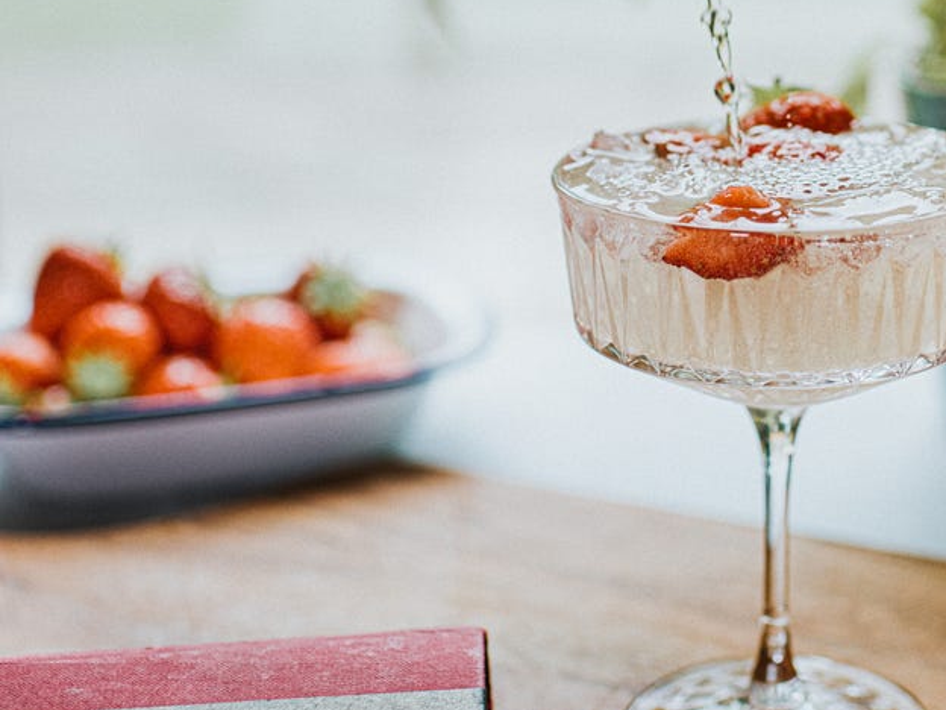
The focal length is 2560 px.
* **3D dist the strawberry at x=731, y=245 to the glass stem at x=775, y=609 (centimeters):** 12.1
